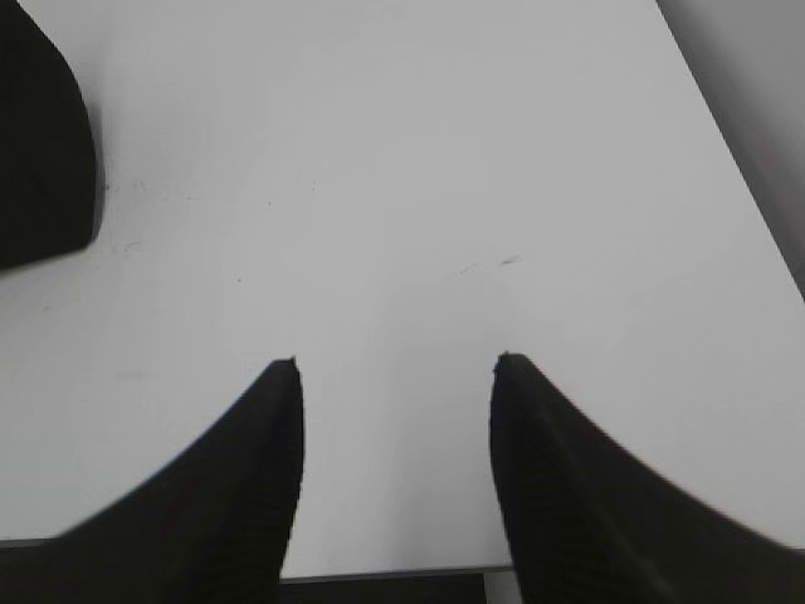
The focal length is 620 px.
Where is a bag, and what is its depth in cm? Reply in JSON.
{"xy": [45, 151], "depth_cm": 36.9}
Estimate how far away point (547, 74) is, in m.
0.497
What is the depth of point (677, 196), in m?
0.428
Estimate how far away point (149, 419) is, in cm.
34.2
